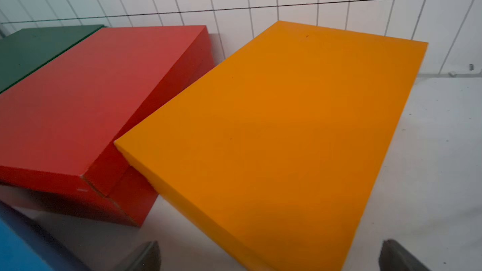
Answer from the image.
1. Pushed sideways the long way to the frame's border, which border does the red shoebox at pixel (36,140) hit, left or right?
right
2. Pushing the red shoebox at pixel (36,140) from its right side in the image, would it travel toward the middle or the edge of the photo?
the edge
